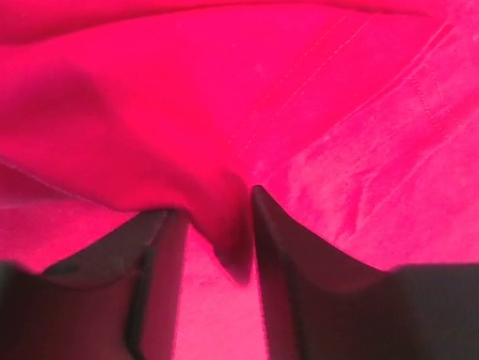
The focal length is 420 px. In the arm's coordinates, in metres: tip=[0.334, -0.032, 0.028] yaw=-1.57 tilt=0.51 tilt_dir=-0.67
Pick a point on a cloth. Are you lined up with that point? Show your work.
Cloth: pixel (111, 50)
Where the gripper would land: (216, 193)
Error right in the picture ~ -0.031 m
Error up in the picture ~ 0.053 m
Picture right, in the arm's axes = (cos(yaw), sin(yaw)) = (cos(-1.57), sin(-1.57)) = (0.001, -1.000)
Picture up, in the arm's axes = (-sin(yaw), cos(yaw)) = (1.000, 0.001)
Move = error right * picture right + error up * picture up = -0.031 * (0.001, -1.000) + 0.053 * (1.000, 0.001) = (0.053, 0.031) m
Target = tip + move = (0.334, -0.032) + (0.053, 0.031) = (0.387, -0.001) m
Length of the move = sqrt(0.053**2 + 0.031**2) = 0.061 m
Lined up (within 0.02 m)? 0.061 >= 0.02, so no
